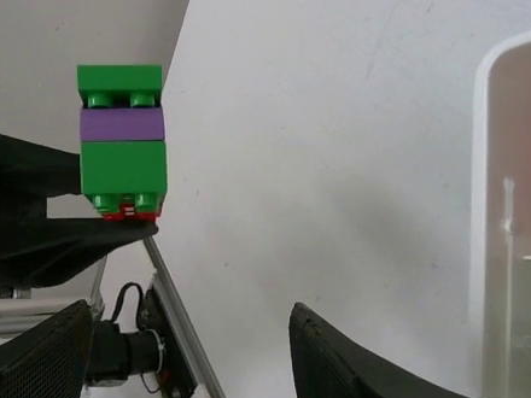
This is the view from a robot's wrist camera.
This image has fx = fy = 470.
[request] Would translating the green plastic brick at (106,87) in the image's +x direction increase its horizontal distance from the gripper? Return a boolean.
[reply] False
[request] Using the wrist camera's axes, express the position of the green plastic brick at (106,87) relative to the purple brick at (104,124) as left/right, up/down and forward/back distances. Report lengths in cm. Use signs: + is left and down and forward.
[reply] [-0.1, -1.4, -0.1]
